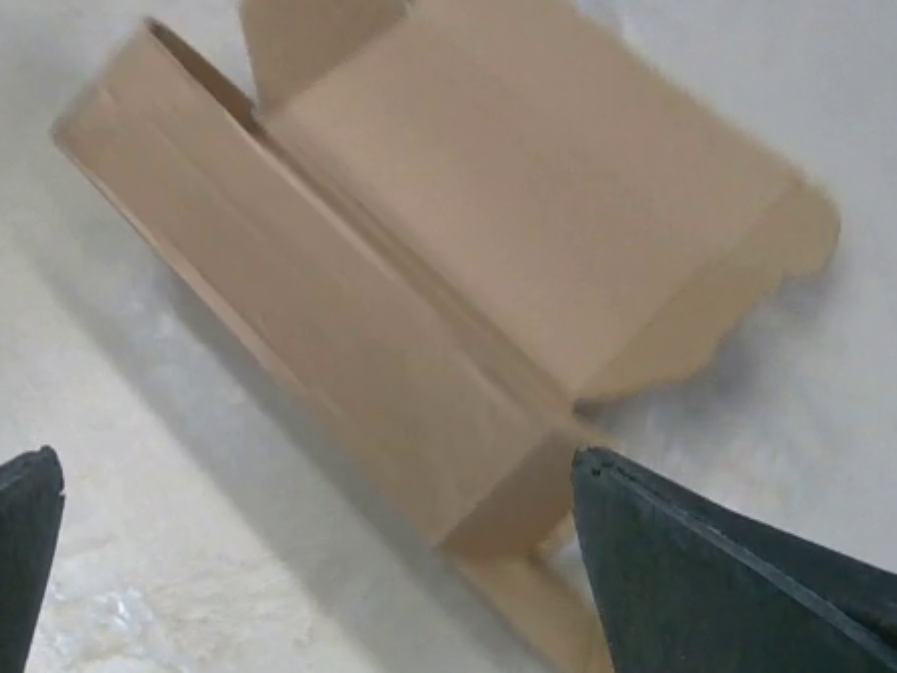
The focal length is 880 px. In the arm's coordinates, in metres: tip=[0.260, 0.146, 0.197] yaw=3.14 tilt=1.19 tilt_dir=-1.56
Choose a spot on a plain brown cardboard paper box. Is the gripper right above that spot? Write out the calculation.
Plain brown cardboard paper box: pixel (481, 233)
Going straight down, the gripper lands at: (348, 547)
Offset right in the picture ≈ 0.056 m
Offset up in the picture ≈ 0.123 m
Picture right, in the arm's axes = (cos(yaw), sin(yaw)) = (cos(3.14), sin(3.14)) = (-1.000, 0.002)
Picture up, in the arm's axes = (-sin(yaw), cos(yaw)) = (-0.002, -1.000)
Move = offset right × picture right + offset up × picture up = 0.056 × (-1.000, 0.002) + 0.123 × (-0.002, -1.000) = (-0.056, -0.123) m
New position = tip + move = (0.260, 0.146) + (-0.056, -0.123) = (0.204, 0.023) m
Distance to move = √((-0.056)² + (-0.123)²) = 0.135 m
Lined up (within 0.02 m)? 0.135 ≥ 0.02, so no
